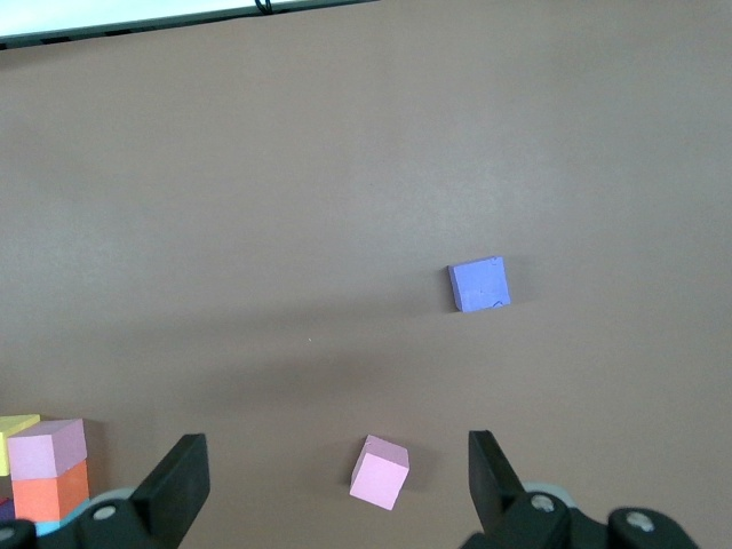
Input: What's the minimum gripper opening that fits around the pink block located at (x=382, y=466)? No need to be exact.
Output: 6 cm
